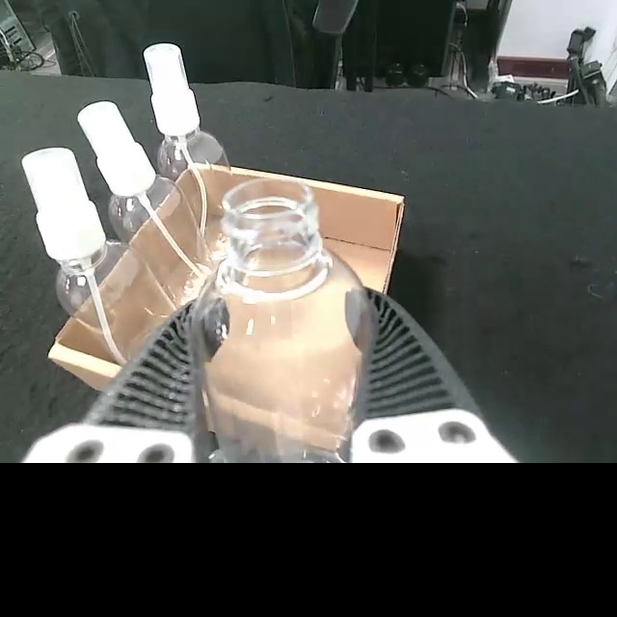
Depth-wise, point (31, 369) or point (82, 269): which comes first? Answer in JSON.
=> {"result": "point (82, 269)"}
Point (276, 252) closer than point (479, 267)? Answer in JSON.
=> {"result": true}
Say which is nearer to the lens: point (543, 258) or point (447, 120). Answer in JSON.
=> {"result": "point (543, 258)"}
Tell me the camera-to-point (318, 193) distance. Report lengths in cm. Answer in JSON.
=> {"result_cm": 27.1}
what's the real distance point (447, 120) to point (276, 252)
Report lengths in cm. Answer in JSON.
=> {"result_cm": 30.5}
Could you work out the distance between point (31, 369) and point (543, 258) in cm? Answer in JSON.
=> {"result_cm": 31.8}
